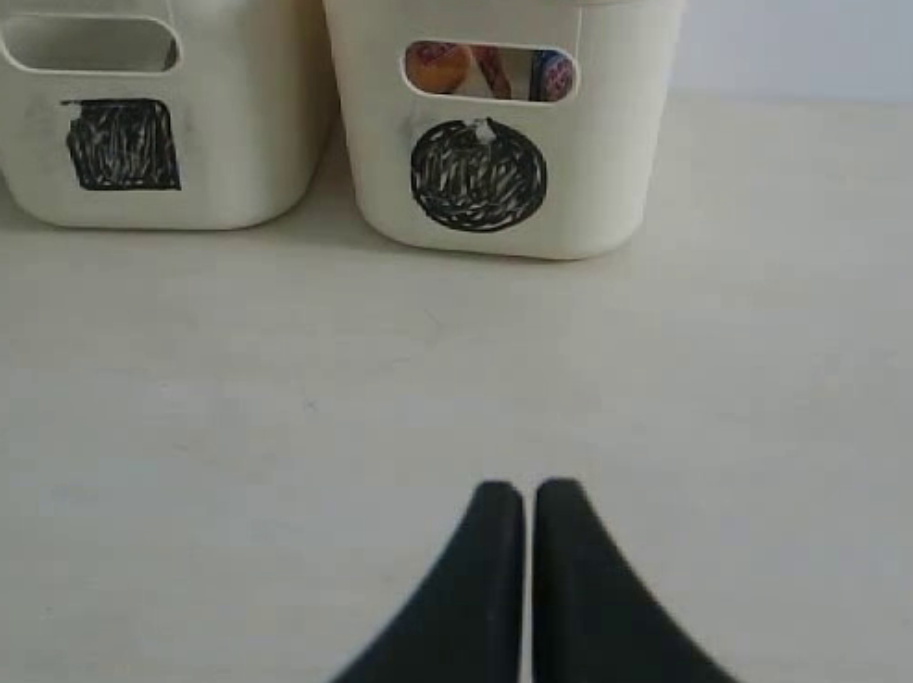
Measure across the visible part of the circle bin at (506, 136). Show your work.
Actual span: about 15.5 cm
Edge pixels: (339, 76), (667, 76)
Apparent span = 667 - 339 = 328 px
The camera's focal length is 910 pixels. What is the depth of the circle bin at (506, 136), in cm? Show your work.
Depth = focal length * actual span / apparent span = 910 * 15.5 / 328 = 43.0 cm
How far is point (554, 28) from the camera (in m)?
0.391
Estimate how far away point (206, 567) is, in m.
0.318
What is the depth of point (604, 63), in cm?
40.5
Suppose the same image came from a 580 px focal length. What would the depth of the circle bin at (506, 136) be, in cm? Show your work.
Depth = focal length * actual span / apparent span = 580 * 15.5 / 328 = 27.4 cm
